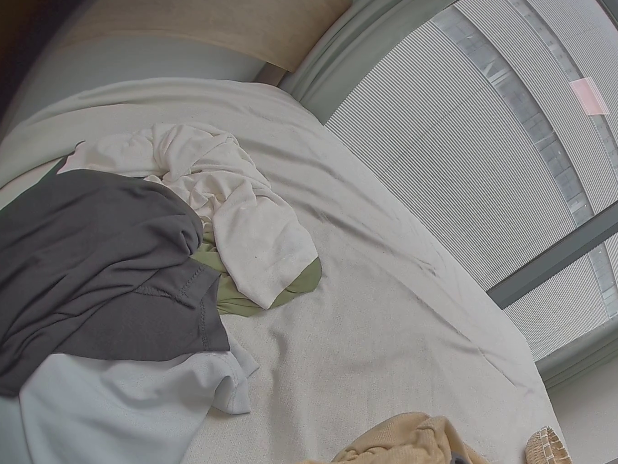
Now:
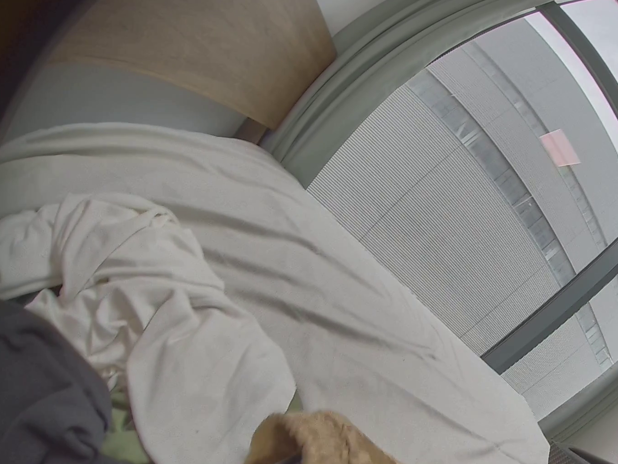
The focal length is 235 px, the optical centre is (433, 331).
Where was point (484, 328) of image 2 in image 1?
[494, 265]
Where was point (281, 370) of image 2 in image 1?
[309, 241]
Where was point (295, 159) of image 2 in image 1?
[313, 97]
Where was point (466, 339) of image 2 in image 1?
[473, 272]
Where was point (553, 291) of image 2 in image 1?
[563, 234]
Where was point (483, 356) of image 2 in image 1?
[490, 290]
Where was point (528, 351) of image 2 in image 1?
[532, 289]
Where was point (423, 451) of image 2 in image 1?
[411, 326]
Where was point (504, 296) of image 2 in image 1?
[513, 233]
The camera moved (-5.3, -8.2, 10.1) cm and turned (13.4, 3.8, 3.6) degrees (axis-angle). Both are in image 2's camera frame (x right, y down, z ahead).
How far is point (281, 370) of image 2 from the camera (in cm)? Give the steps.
In image 1: (309, 241)
Lens distortion: too large to triangulate
Depth by eye ~ 20.3 cm
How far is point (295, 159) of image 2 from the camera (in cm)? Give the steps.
In image 1: (313, 97)
Lens distortion: too large to triangulate
Depth by eye ~ 69.5 cm
